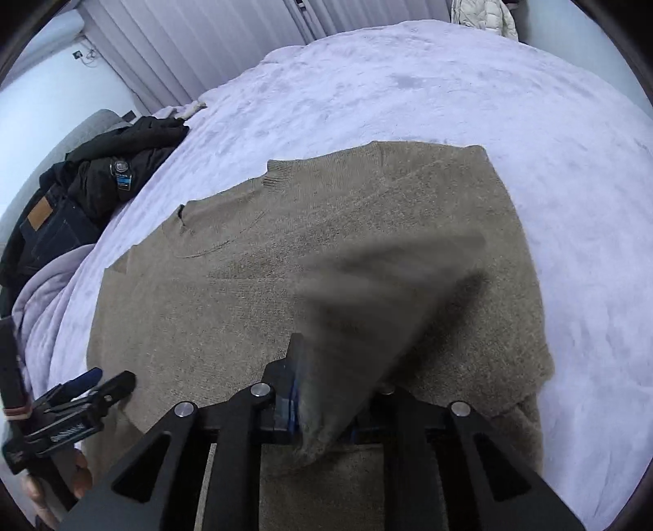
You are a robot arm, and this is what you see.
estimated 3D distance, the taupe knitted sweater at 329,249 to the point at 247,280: 6.2 centimeters
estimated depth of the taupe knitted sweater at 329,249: 15.1 centimeters
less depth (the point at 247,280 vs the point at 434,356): The point at 434,356
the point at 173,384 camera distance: 14.6 centimeters
